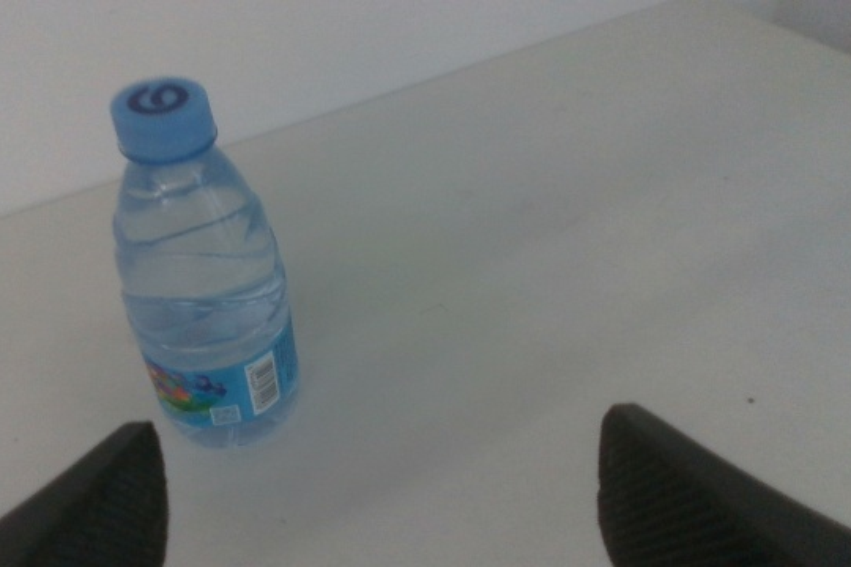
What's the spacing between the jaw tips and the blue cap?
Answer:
5.8 inches
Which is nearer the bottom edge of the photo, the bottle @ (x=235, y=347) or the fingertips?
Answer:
the fingertips
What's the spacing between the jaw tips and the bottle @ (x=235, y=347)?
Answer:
6.5 inches
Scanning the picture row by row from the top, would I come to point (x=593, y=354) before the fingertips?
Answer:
yes
